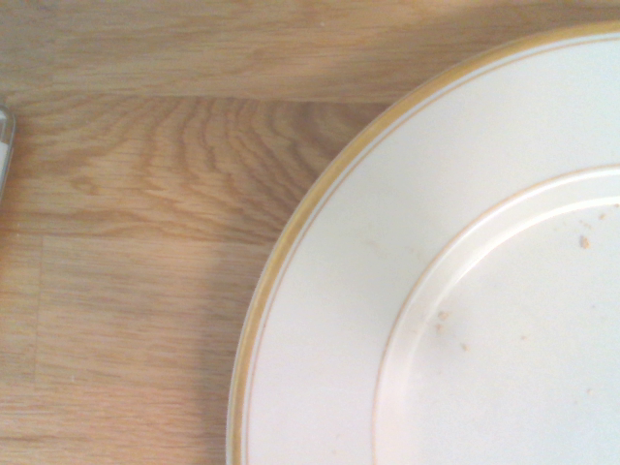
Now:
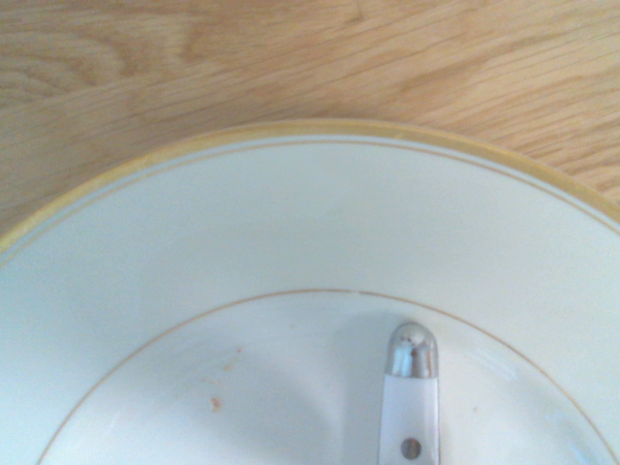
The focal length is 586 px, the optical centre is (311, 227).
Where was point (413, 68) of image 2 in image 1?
out of view
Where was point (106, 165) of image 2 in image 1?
[524, 29]
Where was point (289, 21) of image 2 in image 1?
out of view
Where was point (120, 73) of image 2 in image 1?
out of view
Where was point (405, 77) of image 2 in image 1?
out of view
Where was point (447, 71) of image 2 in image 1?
out of view
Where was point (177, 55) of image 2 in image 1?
out of view
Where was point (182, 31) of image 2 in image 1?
out of view
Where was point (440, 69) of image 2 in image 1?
out of view
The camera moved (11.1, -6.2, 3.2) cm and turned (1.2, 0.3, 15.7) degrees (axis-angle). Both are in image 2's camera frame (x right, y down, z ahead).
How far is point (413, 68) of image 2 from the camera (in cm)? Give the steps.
In image 1: out of view, so can't triangulate
Estimated depth ≈ 16.7 cm
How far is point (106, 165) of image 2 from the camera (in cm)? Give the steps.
In image 1: (524, 29)
Lens distortion: small
Corrected for the turn = (524, 29) rotated by (-1.2, -0.3, -15.7) degrees = (460, -6)
Disparity in x = 460 - 106 = 354 px
Pixels from centre = 460 - 311 = 149 px
Depth = (focal length · move right - pixels from centre · move ahead) / disparity = (586 · 11.1 - 149 · 3.2) / 354 = (6504.6 - 476.8) / 354 = 6027.8 / 354 = 17.0 cm
